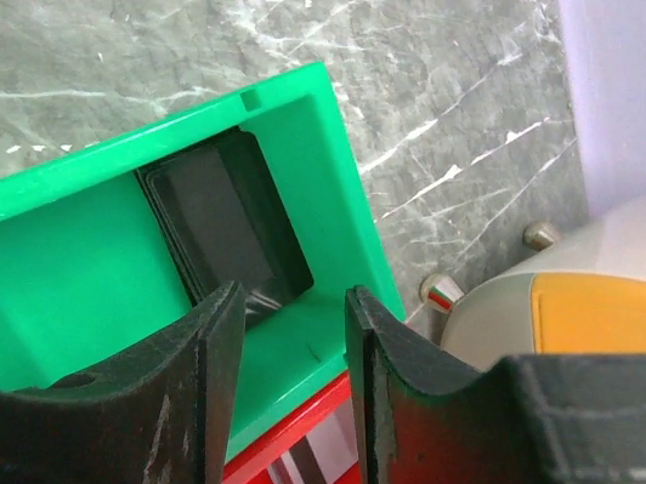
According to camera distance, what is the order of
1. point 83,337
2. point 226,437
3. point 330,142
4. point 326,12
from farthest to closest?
point 326,12, point 83,337, point 330,142, point 226,437

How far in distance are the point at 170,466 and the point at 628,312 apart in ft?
0.683

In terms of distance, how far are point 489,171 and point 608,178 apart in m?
0.170

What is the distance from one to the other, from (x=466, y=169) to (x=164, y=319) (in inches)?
9.32

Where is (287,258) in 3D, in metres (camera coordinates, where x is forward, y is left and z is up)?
(0.242, 0.018, -0.009)

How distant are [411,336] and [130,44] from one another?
0.619 feet

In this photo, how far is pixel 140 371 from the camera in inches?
3.20

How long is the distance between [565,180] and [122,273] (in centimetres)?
38.1

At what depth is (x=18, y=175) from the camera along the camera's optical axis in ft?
0.418

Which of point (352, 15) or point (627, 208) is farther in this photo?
point (627, 208)

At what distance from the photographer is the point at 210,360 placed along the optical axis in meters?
0.101

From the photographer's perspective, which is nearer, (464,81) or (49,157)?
(49,157)

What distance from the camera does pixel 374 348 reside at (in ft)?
0.305

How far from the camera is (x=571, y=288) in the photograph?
230 mm

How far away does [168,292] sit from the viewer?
23.3 centimetres

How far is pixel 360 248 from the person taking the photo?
20.2 cm

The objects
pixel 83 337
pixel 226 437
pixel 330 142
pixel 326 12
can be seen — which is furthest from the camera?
pixel 326 12

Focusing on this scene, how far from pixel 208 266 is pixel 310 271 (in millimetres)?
54

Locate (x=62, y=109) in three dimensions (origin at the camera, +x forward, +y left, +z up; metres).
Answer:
(0.199, 0.111, 0.057)

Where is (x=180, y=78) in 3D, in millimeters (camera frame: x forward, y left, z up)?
(226, 69, 79)

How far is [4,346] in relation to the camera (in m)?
0.195

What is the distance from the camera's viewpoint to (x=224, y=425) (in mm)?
116

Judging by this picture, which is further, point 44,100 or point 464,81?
point 464,81
